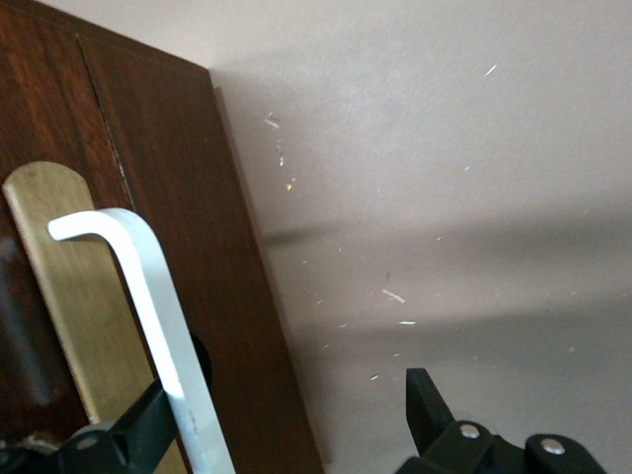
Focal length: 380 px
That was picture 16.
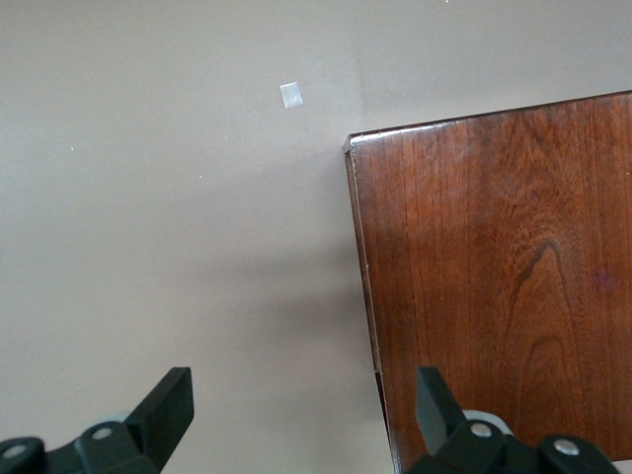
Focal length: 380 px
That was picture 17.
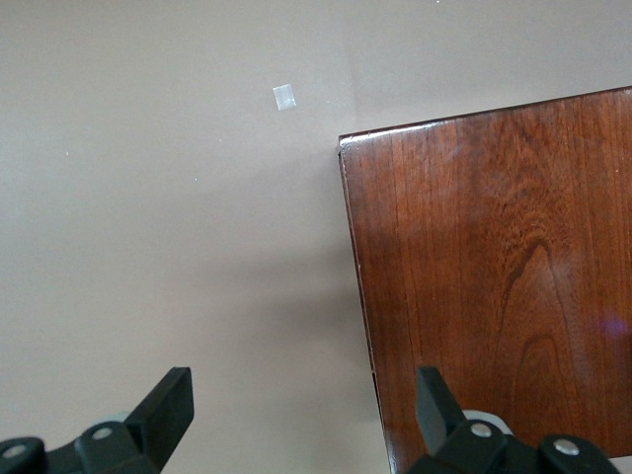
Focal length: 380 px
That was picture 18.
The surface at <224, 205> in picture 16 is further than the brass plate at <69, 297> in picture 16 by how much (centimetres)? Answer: 11.5
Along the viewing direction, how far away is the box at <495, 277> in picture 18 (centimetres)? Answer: 33.2
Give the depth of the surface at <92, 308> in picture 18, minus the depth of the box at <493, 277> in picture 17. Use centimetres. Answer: 23.2
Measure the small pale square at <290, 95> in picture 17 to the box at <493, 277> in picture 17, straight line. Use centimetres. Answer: 33.8
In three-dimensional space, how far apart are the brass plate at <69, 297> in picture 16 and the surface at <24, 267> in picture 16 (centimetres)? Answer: 1.7
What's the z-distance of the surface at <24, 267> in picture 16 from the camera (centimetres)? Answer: 12.4
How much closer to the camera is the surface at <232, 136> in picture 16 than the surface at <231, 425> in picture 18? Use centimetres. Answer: 32.5
